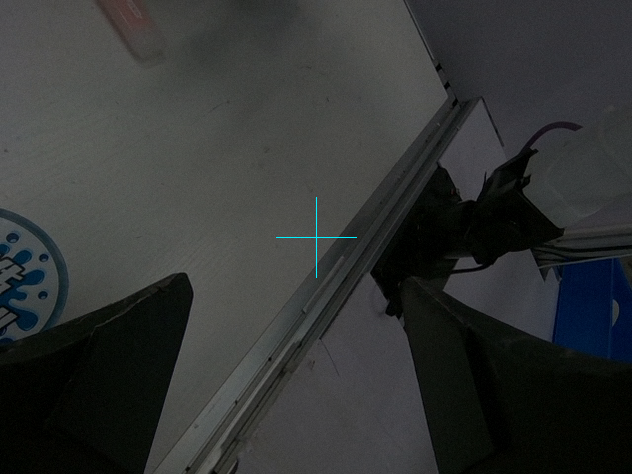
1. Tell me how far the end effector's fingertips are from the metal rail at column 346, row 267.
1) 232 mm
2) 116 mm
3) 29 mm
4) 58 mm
1
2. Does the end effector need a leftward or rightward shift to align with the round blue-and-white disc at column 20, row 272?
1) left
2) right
1
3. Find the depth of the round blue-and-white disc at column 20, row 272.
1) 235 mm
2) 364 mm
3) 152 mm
3
